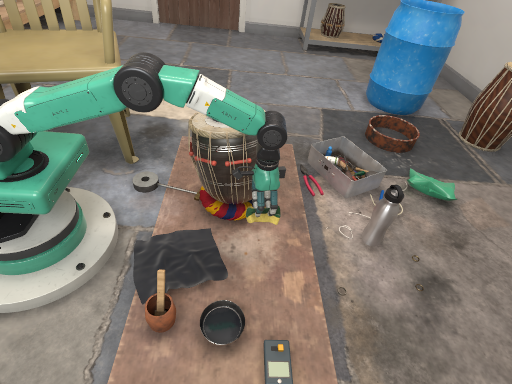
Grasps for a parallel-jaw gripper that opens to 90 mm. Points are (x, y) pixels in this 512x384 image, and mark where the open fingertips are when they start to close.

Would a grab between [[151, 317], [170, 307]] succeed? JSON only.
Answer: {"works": false, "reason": "too_narrow"}

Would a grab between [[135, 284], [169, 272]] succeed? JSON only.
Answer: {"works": false, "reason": "off_balance"}

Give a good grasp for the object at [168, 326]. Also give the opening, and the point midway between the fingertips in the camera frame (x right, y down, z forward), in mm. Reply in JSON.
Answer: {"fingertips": [[141, 309], [175, 298]], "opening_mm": 90, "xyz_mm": [-259, 299, 824]}

